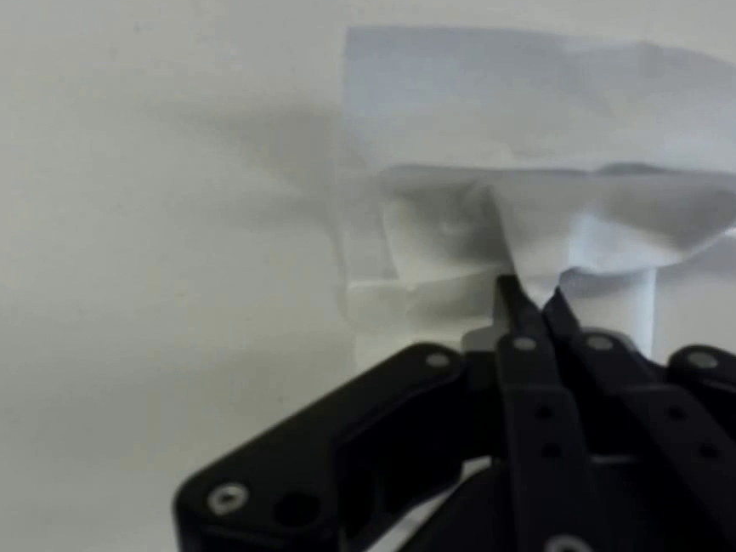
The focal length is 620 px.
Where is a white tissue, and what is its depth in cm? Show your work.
Position in the image: (603, 149)
Edge pixels: (606, 275), (625, 44)
Apparent size = sqrt((625 - 606)^2 + (275 - 44)^2) = 232 px
Actual size ≈ 5.9 cm
Distance from the camera = focal length * actual size / apparent size = 620 * 5.9 / 232 = 15.8 cm
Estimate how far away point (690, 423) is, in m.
0.095
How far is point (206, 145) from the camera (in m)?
0.161
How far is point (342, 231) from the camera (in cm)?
16.6
